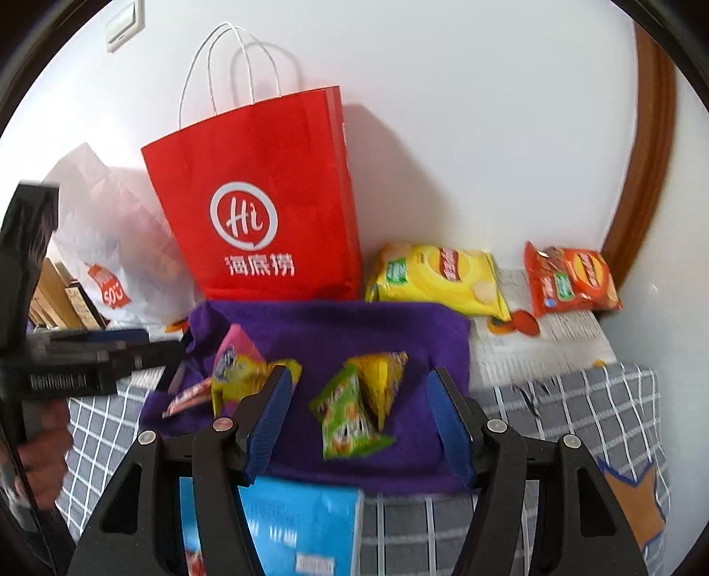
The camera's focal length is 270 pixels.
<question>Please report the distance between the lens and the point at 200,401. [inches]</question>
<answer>10 inches</answer>
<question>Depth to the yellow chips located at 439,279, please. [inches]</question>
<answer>13 inches</answer>
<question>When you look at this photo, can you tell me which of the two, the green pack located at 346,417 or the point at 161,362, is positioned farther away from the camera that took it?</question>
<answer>the green pack located at 346,417</answer>
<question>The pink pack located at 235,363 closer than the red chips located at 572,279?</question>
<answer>yes</answer>
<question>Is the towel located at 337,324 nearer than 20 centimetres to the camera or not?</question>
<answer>no</answer>
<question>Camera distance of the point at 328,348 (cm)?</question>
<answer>32 centimetres</answer>
